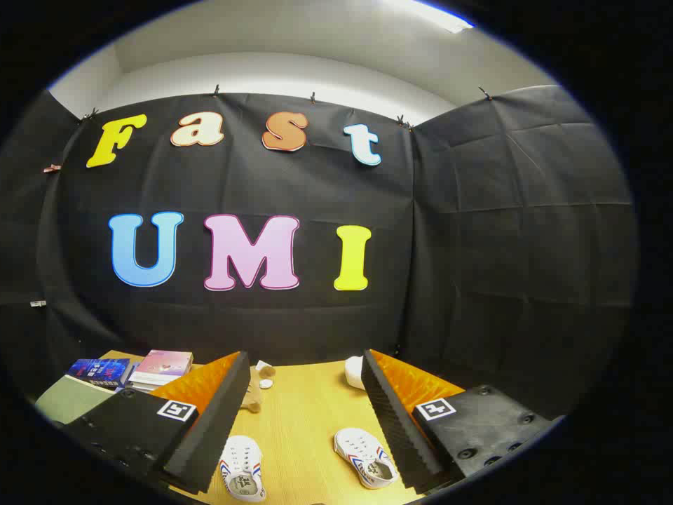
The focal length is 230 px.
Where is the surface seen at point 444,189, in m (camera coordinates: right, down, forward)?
(0.489, -0.325, 0.916)

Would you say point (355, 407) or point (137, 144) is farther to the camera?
point (137, 144)

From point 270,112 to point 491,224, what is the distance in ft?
3.431

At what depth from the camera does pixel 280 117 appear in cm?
83.2

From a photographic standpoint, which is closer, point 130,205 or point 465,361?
point 130,205

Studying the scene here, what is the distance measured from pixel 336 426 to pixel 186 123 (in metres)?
1.332

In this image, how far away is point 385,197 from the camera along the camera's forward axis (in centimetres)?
101.8

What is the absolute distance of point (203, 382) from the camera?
0.277 ft

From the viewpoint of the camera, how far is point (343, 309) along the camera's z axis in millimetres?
934

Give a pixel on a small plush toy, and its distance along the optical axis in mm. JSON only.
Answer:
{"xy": [253, 390], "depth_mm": 486}

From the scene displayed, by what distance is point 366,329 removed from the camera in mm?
978

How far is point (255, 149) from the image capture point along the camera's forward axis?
802 mm

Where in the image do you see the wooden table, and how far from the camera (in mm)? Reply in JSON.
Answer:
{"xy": [304, 414], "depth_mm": 455}

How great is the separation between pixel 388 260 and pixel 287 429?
2.782ft

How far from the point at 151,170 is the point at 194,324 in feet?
2.410

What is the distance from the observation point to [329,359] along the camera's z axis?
0.904 m

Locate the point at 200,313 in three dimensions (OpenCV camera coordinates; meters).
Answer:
(-0.497, 0.260, 0.717)

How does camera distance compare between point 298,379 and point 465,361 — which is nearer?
point 298,379

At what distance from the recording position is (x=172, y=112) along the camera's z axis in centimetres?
64.8
